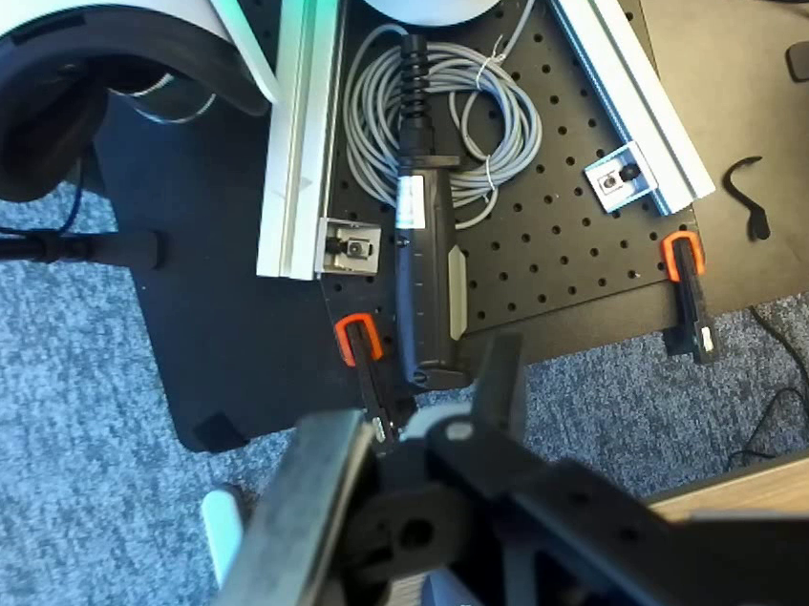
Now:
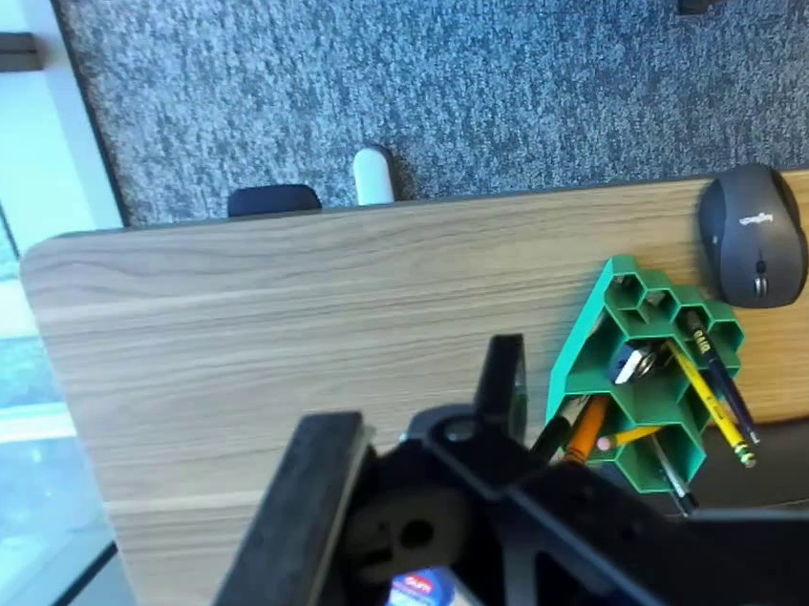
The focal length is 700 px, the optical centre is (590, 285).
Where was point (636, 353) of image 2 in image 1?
out of view
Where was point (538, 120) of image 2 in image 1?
hidden
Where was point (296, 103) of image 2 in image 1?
[142, 459]
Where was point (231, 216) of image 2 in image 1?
out of view
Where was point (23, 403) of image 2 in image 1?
out of view
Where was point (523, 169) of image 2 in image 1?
hidden
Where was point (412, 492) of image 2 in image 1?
on the gripper
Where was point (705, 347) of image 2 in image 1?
out of view
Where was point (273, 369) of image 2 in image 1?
out of view
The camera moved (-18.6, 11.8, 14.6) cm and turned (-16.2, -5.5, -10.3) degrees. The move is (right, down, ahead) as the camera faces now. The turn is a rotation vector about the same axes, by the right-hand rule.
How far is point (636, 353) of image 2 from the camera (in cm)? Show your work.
Match in image 1: out of view, so can't triangulate
Depth by eye ~ 45.0 cm
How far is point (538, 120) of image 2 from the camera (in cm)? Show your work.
Match in image 1: hidden, so can't triangulate
Depth by eye ~ 120.3 cm
